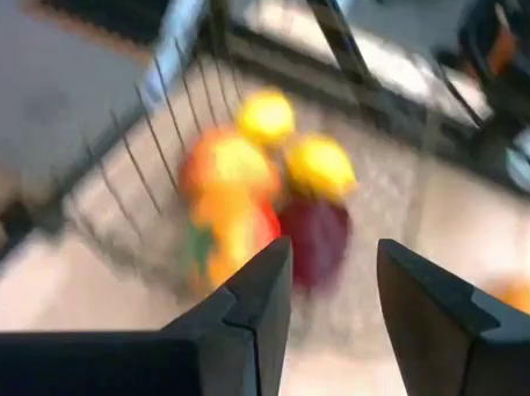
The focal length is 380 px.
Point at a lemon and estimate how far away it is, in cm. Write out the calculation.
Position in the image: (267, 114)
Endpoints: (248, 99), (287, 138)
Span in the image = √((287 − 248)² + (138 − 99)²) = 55 px
Real span ≈ 5.5 cm
Depth = focal length × real span ÷ span in the image = 380 × 5.5 ÷ 55 = 38.0 cm
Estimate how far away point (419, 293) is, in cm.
7.5
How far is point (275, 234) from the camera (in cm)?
27.1
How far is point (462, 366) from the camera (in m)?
0.060
